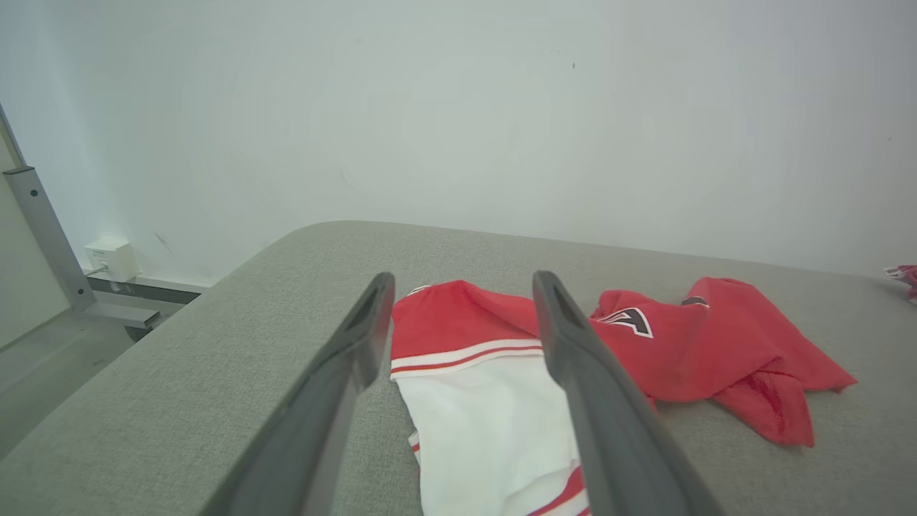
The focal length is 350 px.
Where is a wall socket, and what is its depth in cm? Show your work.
Pixel: (109, 251)
Edges: (93, 268), (133, 251)
Span in the image = sqrt((133 - 93)^2 + (268 - 251)^2) = 43 px
True span ≈ 10.5 cm
Depth = focal length * true span / span in the image = 350 * 10.5 / 43 = 85.5 cm
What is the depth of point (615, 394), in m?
0.07
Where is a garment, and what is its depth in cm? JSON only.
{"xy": [714, 346], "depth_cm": 26.7}
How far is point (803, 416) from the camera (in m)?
0.23
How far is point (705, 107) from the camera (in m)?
0.57
